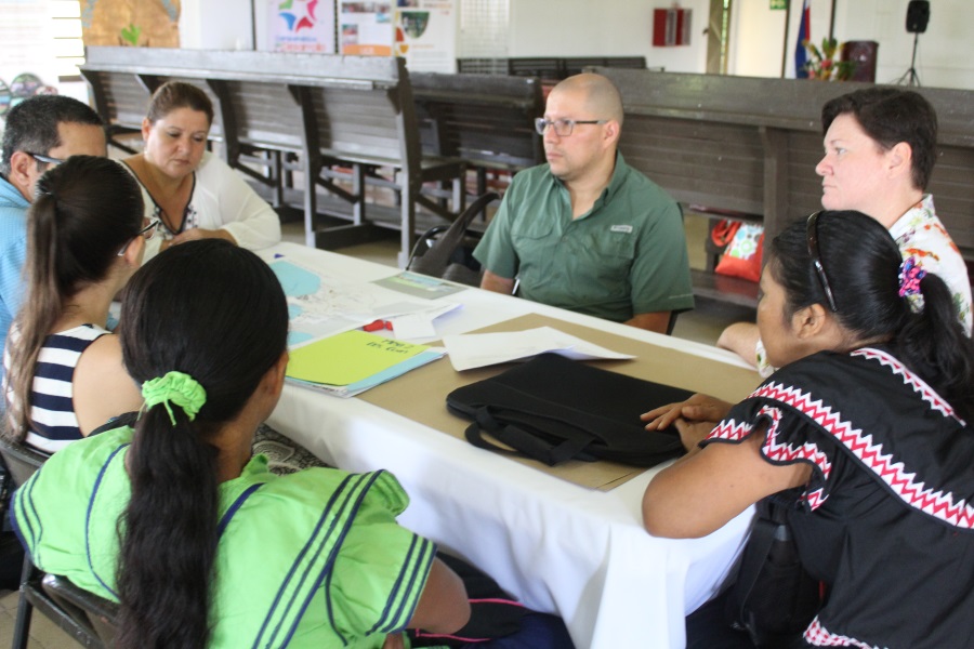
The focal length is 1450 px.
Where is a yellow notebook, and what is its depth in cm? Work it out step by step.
Position in the image: (350, 358)
Endpoints: (288, 366), (428, 348)
Size in pixels = √((428 − 288)² + (366 − 348)²) = 141 px
Physical size ≈ 26.6 cm
Distance = focal length × physical size ÷ size in pixels = 1450 × 26.6 ÷ 141 = 273.5 cm
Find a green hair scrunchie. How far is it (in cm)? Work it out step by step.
Position in the image: (174, 394)
Endpoints: (142, 387), (206, 399)
Size in pixels = √((206 − 142)² + (399 − 387)²) = 65 px
Physical size ≈ 8.7 cm
Distance = focal length × physical size ÷ size in pixels = 1450 × 8.7 ÷ 65 = 194.1 cm
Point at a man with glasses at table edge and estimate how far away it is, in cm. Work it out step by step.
Position in the image: (589, 221)
Endpoints: (552, 91), (619, 320)
Size in pixels = √((619 − 552)² + (320 − 91)²) = 239 px
Physical size ≈ 57.5 cm
Distance = focal length × physical size ÷ size in pixels = 1450 × 57.5 ÷ 239 = 348.8 cm
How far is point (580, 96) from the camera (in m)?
3.48
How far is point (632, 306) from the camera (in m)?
3.48
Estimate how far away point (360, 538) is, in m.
1.97
